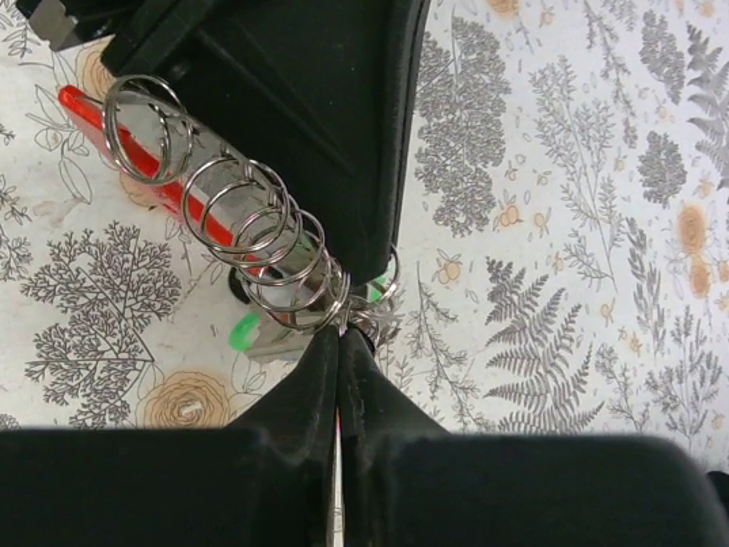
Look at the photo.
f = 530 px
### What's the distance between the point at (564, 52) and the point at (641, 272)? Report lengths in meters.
0.168

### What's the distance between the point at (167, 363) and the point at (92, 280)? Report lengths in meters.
0.047

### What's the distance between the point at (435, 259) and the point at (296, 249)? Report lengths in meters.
0.171

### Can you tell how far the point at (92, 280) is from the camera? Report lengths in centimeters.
21.2

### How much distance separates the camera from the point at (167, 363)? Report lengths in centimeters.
22.6

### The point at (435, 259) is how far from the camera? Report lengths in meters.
0.301

